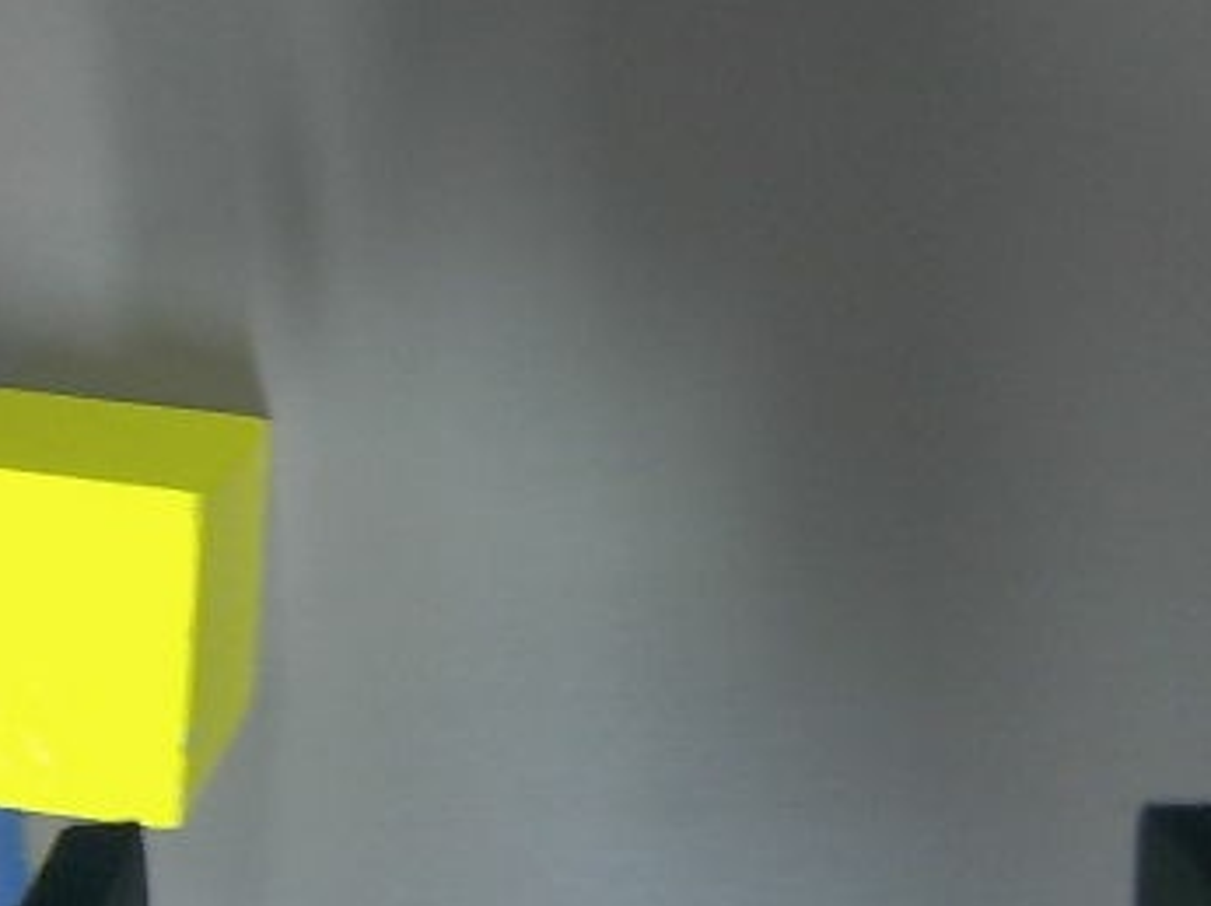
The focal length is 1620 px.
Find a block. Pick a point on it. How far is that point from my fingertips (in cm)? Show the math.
Where the fingertips would meet: at (632, 850), depth: about 16.0 cm
Block: at (57, 543), depth: about 22.3 cm
Forward = object depth - fingertip depth = 22.3 - 16.0 = 6.3 cm
Right of the fingertips: about -7.4 cm
Down from the fingertips: about -2.0 cm
Straight-line distance = sqrt(forward^2 + right^2 + down^2) = sqrt(6.3^2 + (-7.4)^2 + (-2.0)^2) = 9.9 cm
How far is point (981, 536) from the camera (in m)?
0.229
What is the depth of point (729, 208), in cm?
22.1
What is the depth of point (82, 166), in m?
0.227
